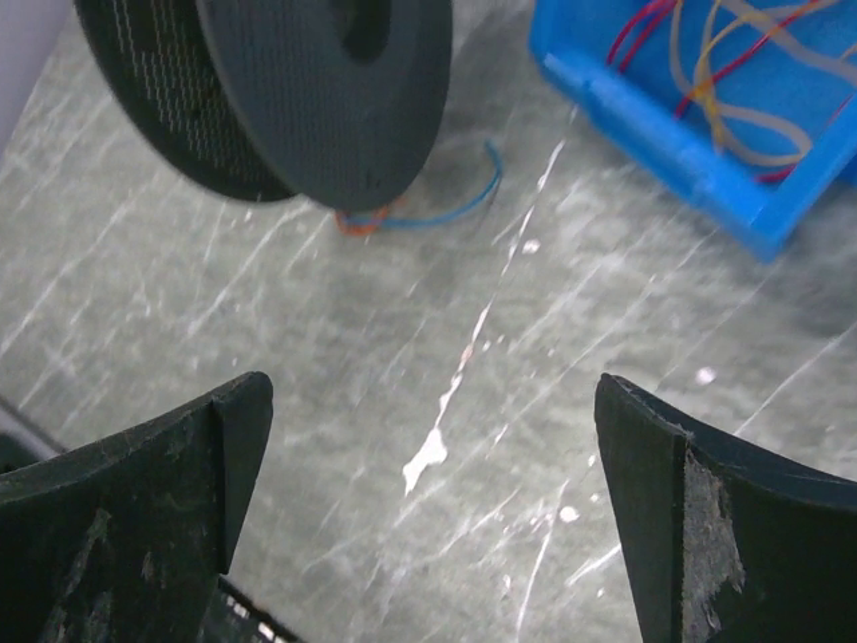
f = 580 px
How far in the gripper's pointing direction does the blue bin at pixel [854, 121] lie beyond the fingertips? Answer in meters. 0.082m
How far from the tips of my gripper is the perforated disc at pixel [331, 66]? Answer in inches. 6.8in
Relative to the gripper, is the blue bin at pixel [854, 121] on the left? nope
